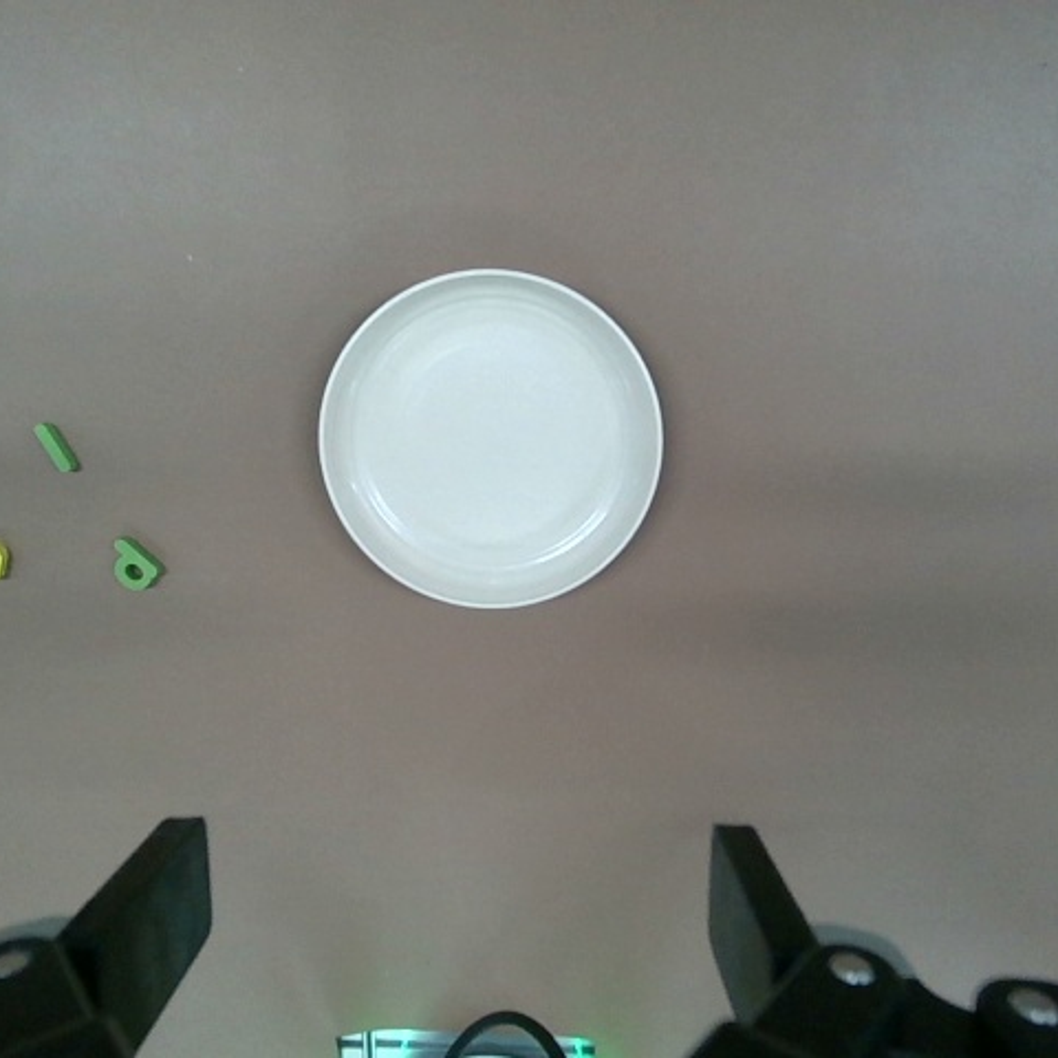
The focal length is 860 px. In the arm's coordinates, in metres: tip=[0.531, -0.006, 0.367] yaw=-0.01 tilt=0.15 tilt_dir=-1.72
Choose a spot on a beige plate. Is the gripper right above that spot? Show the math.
Beige plate: at (490, 437)
Going straight down, the gripper lands at: (511, 471)
Offset right in the picture: about -0.012 m
Offset up in the picture: about 0.021 m
Picture right, in the arm's axes = (cos(yaw), sin(yaw)) = (cos(-0.01), sin(-0.01)) = (1.000, -0.010)
Picture up, in the arm's axes = (-sin(yaw), cos(yaw)) = (0.010, 1.000)
Move = offset right * picture right + offset up * picture up = -0.012 * (1.000, -0.010) + 0.021 * (0.010, 1.000) = (-0.012, 0.021) m
New position = tip + move = (0.531, -0.006) + (-0.012, 0.021) = (0.519, 0.015) m
Length of the move = sqrt((-0.012)^2 + 0.021^2) = 0.024 m
Lined up (within 0.02 m)? 0.024 >= 0.02, so no
